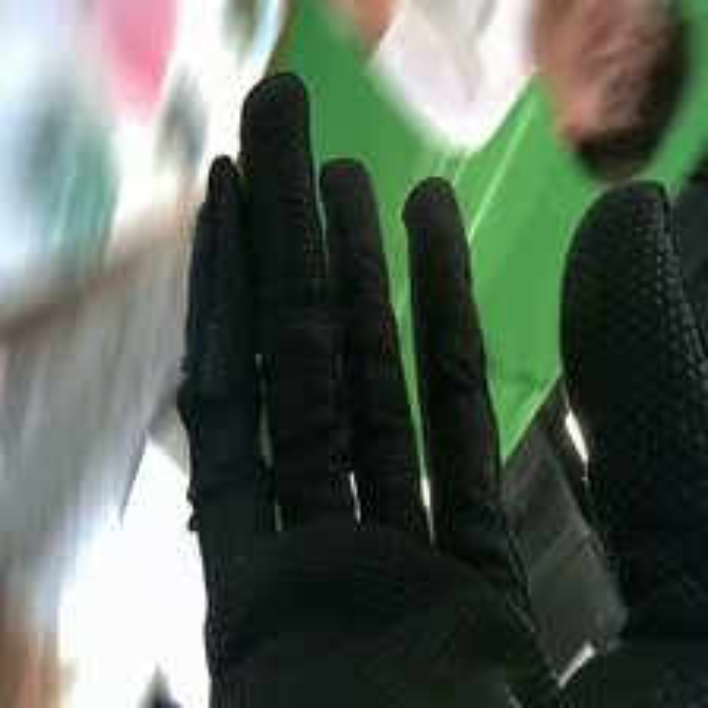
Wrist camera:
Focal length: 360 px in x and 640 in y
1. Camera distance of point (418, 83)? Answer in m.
Approximately 0.67 m.
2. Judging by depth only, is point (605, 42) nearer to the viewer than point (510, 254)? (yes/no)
yes
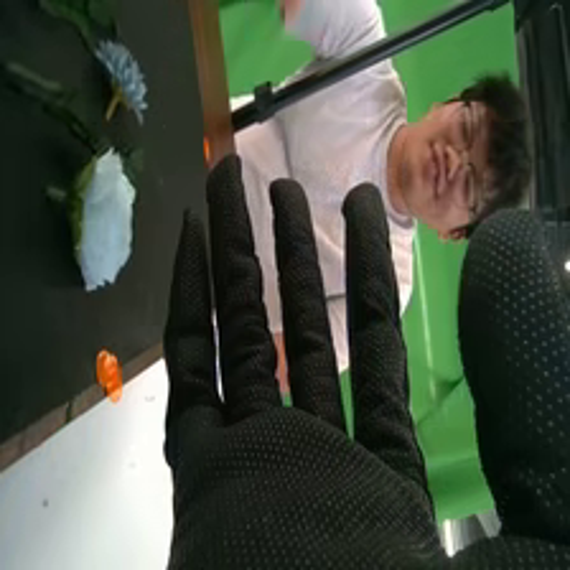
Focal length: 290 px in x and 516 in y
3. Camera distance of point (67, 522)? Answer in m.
Approximately 0.15 m.
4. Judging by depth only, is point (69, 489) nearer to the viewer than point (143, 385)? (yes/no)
yes
